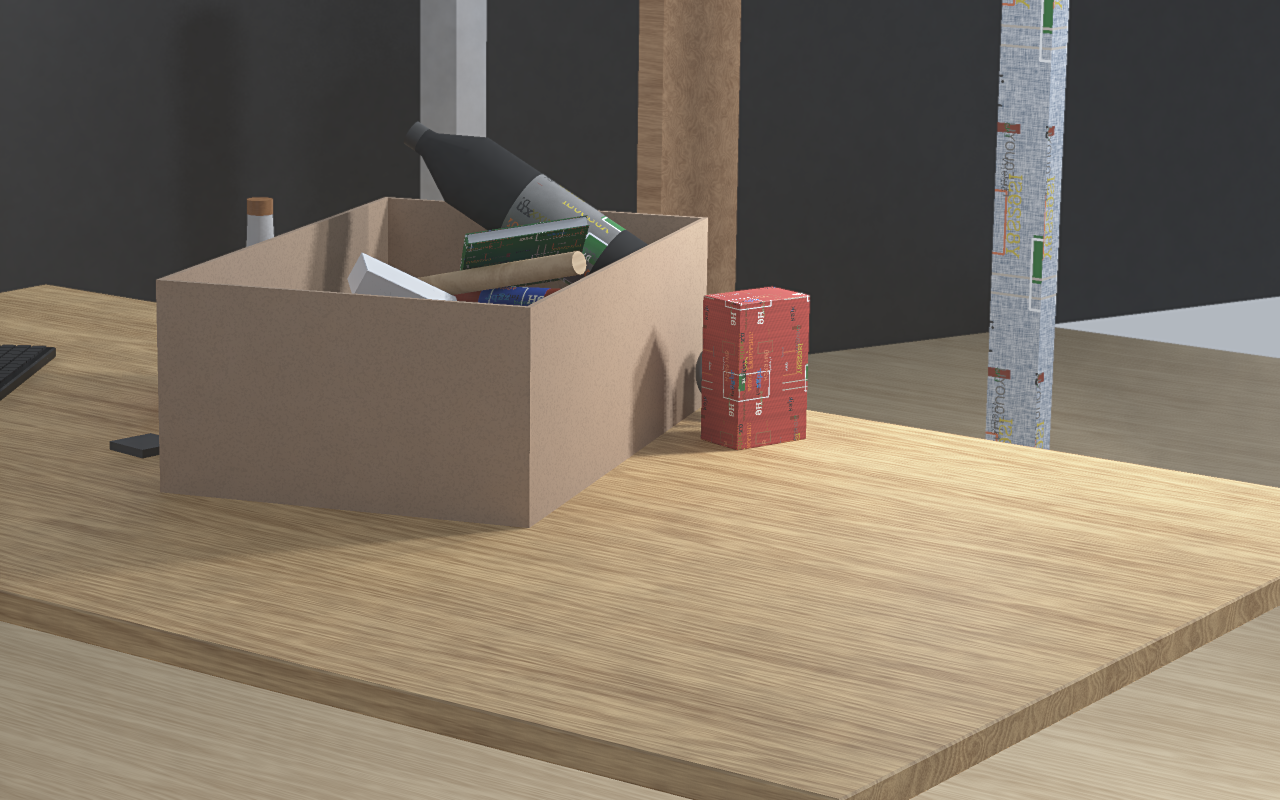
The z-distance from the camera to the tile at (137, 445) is three hundred twenty-seven centimetres.
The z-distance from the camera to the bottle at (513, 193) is three hundred forty-one centimetres.
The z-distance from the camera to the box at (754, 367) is three hundred thirty-one centimetres.
